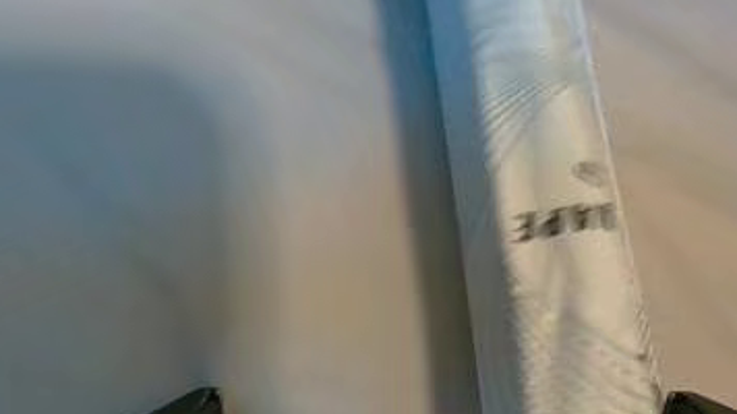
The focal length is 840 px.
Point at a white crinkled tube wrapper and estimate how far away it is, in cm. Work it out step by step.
Location: (533, 205)
Endpoints: (456, 207), (613, 179)
Span in pixels = √((613 - 456)² + (207 - 179)²) = 159 px
Actual span ≈ 1.9 cm
Distance = focal length × actual span / span in pixels = 840 × 1.9 / 159 = 10.0 cm
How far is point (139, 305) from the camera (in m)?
0.106
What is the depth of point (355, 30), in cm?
12.0
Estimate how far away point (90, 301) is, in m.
0.105
